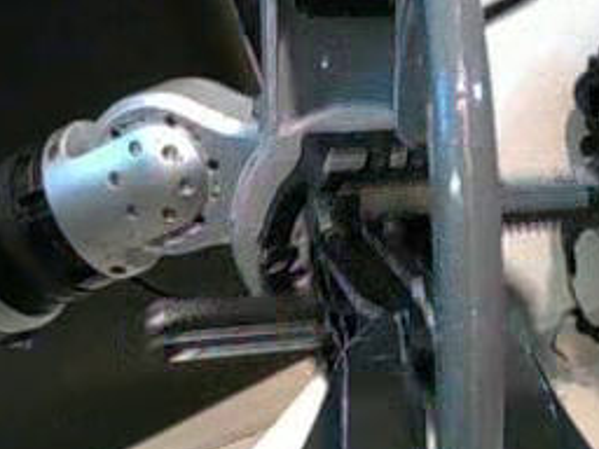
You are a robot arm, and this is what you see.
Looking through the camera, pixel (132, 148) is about 32.1 cm away.
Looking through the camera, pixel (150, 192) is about 32.2 cm away.
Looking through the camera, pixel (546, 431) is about 7.5 cm away.
